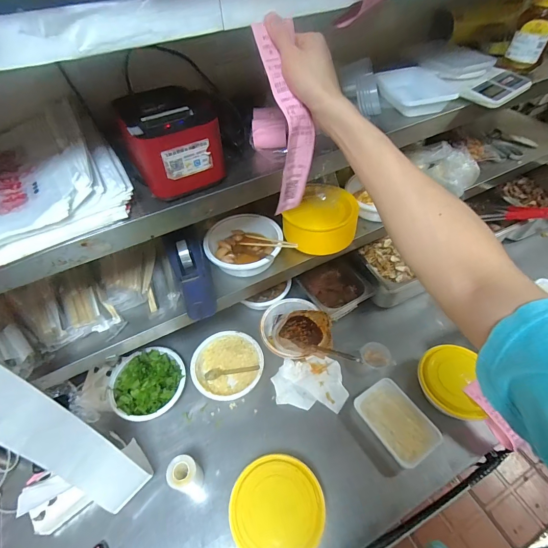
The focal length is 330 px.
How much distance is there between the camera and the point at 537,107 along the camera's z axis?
1311 mm

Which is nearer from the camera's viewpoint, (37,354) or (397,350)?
(37,354)

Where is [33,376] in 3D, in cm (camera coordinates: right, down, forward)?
(-43.0, 18.3, 59.4)

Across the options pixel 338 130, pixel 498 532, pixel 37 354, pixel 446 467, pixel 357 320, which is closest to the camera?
pixel 338 130

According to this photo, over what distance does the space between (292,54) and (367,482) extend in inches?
30.18

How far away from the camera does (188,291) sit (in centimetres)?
62.2

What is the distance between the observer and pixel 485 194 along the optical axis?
1.02 m

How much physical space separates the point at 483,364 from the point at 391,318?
66.4 cm

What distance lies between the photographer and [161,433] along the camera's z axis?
76.1 centimetres

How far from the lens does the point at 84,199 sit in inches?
17.57

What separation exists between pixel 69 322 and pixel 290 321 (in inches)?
19.16

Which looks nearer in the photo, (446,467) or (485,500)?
(446,467)

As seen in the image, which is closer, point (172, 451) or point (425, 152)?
point (172, 451)

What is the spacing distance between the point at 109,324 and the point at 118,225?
0.27m

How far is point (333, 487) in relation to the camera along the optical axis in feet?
2.24

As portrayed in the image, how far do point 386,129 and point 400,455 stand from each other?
0.68m

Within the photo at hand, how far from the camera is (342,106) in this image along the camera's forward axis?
1.238ft

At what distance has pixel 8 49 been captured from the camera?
310mm

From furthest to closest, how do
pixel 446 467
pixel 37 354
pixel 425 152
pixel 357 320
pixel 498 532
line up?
pixel 498 532 > pixel 357 320 > pixel 425 152 > pixel 446 467 > pixel 37 354

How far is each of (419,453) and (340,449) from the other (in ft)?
0.53

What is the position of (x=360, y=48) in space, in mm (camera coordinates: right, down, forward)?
(254, -661, 974)

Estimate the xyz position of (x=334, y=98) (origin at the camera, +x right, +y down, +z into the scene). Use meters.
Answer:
(0.069, -0.200, 0.379)

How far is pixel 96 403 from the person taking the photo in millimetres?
747
